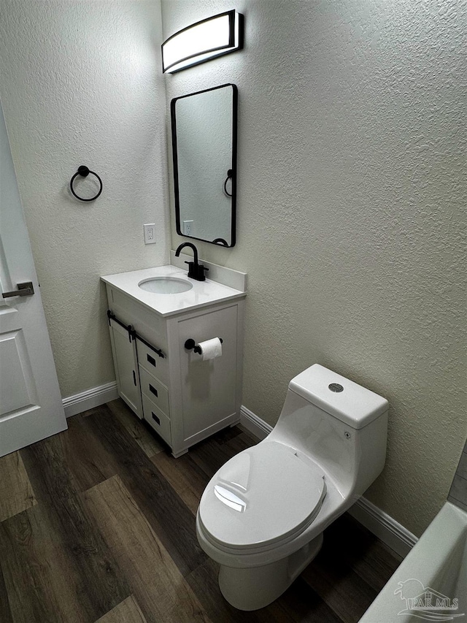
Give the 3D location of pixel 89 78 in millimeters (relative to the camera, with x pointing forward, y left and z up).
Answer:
(1688, 716, 1157)

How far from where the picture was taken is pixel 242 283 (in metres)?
1.79

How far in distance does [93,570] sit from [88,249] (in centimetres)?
151

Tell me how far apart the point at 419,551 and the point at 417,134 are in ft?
4.10

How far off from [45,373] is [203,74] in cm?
176

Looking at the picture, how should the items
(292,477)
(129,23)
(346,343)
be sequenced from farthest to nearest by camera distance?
(129,23), (346,343), (292,477)

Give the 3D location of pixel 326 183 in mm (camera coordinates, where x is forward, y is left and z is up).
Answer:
(1306, -358, 491)

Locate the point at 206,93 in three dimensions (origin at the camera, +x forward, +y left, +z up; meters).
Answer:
(1.69, 0.14, 1.09)

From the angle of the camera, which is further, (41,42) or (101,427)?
(101,427)

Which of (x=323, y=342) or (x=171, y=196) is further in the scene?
(x=171, y=196)

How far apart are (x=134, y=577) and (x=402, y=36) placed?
2.03 metres

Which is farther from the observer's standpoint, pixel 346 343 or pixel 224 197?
pixel 224 197

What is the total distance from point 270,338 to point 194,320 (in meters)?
0.40

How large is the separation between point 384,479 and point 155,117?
7.06 ft

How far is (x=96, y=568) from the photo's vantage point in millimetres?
1303

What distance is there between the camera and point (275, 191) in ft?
4.95

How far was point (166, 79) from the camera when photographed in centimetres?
191

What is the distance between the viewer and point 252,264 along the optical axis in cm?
173

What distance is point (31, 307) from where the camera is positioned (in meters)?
1.70

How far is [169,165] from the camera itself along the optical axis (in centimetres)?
207

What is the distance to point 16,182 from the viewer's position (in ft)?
4.95

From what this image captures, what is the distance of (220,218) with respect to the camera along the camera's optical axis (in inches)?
71.5

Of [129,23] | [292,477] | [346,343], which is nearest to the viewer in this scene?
[292,477]
